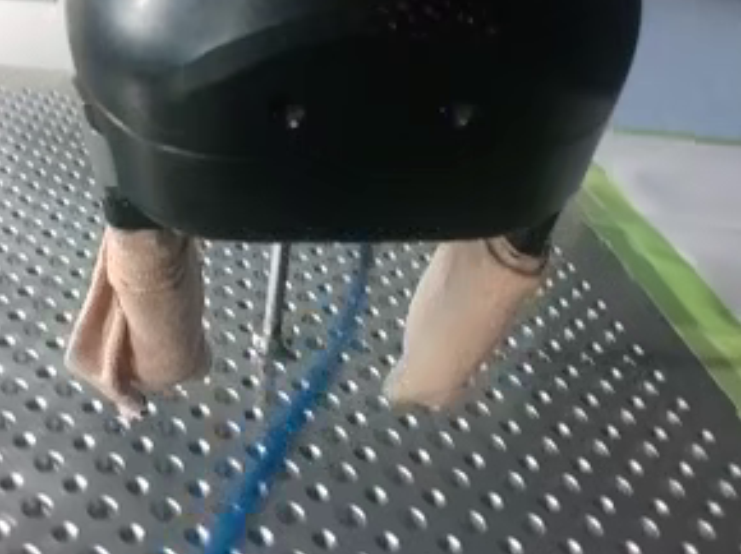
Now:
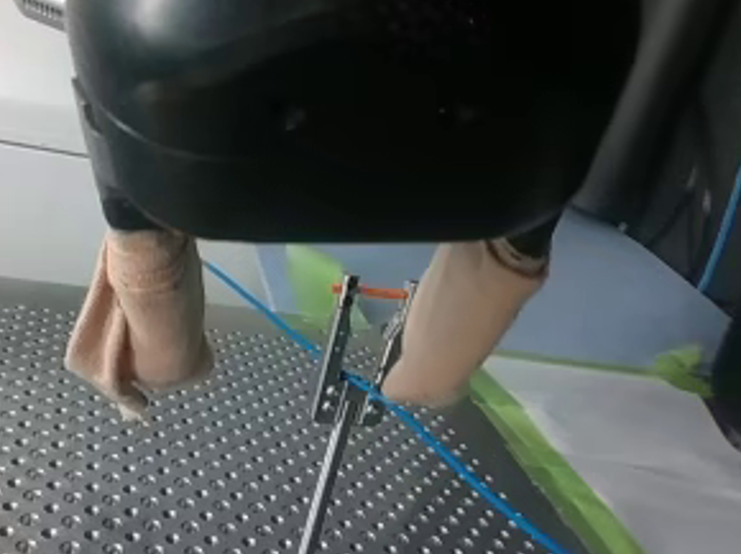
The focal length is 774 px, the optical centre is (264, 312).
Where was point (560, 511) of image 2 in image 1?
[626, 266]
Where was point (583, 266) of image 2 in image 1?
[720, 42]
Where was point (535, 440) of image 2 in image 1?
[614, 203]
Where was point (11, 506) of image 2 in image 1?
[10, 252]
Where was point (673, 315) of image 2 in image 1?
out of view
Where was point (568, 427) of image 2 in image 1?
[661, 193]
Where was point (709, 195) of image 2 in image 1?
out of view
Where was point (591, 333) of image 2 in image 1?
[718, 109]
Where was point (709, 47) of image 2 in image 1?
out of view
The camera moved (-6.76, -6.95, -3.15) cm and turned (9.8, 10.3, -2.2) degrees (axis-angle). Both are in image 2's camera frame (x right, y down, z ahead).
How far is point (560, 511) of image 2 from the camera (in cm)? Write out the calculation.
Match in image 1: (626, 266)
Lens distortion: small
With the camera's turn undone = (626, 266) rotated by (-9.8, -10.3, 2.2) degrees = (468, 408)
Parallax in y = 408 - 511 = -103 px
Pixels from centre = 408 - 312 = 96 px
Depth = (focal length × move down - pixels from centre × move ahead) / parallax = (774 × (-6.95) - 96 × (-3.15)) / (-103) = (-5379.3 - (-302.4)) / (-103) = -5076.9 / (-103) = 49.3 cm
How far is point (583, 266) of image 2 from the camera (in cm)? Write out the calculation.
Match in image 1: (720, 42)
Lens distortion: small
With the camera's turn undone = (720, 42) rotated by (-9.8, -10.3, 2.2) degrees = (541, 212)
Parallax in y = 212 - 266 = -54 px
Pixels from centre = 212 - 312 = -100 px
Depth = (focal length × move down - pixels from centre × move ahead) / parallax = (774 × (-6.95) - (-100) × (-3.15)) / (-54) = (-5379.3 - 315) / (-54) = -5694.3 / (-54) = 105.5 cm
